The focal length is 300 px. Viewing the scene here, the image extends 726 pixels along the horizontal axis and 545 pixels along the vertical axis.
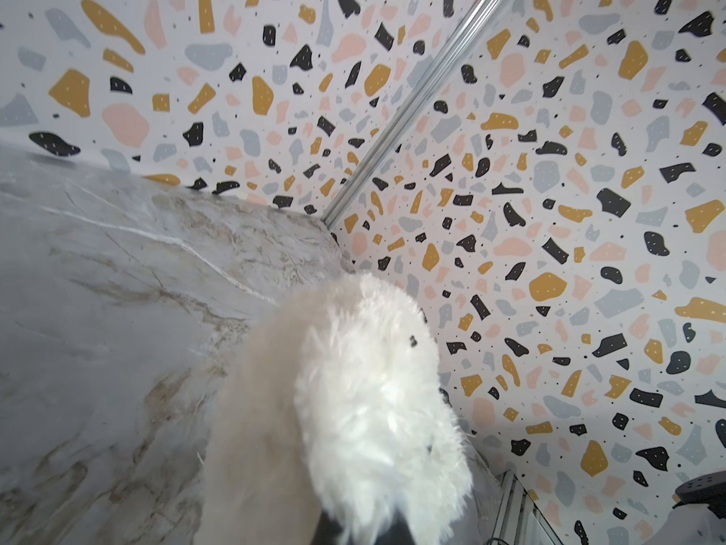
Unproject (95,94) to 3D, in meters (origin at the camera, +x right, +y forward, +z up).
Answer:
(-0.351, 0.409, 0.217)

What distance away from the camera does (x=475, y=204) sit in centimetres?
71.1

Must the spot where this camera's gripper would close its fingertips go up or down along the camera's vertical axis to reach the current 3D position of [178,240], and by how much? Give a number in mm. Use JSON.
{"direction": "up", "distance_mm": 98}

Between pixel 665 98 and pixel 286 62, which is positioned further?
pixel 665 98

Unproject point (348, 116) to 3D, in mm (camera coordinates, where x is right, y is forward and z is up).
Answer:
(-32, 682, 315)

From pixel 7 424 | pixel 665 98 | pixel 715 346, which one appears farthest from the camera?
pixel 665 98

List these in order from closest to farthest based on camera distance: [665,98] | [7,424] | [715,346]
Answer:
[7,424], [715,346], [665,98]

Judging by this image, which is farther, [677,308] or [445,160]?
[445,160]

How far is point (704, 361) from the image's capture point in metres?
0.525

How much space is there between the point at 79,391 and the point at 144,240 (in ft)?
0.681

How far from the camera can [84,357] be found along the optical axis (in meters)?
0.279

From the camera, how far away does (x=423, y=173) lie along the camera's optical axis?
76.9cm

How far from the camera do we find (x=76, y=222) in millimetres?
363

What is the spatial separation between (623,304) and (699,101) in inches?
13.52

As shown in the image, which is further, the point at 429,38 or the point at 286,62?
the point at 429,38

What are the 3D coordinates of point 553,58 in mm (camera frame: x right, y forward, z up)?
(386, 641, 403)

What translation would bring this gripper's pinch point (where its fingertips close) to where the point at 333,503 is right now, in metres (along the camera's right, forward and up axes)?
(-0.005, -0.025, 0.007)

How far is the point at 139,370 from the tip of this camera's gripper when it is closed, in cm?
30.8

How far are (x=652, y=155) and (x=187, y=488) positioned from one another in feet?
2.761

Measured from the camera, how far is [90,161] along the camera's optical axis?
454 mm

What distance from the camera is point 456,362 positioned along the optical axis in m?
0.720

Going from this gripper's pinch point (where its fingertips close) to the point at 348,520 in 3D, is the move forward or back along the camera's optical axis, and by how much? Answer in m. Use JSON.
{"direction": "back", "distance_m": 0.030}

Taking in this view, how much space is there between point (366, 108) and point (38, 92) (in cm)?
52.7

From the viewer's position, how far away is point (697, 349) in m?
0.530

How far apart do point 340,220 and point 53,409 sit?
27.83 inches

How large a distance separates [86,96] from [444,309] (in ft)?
2.342

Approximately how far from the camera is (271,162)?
0.650 m
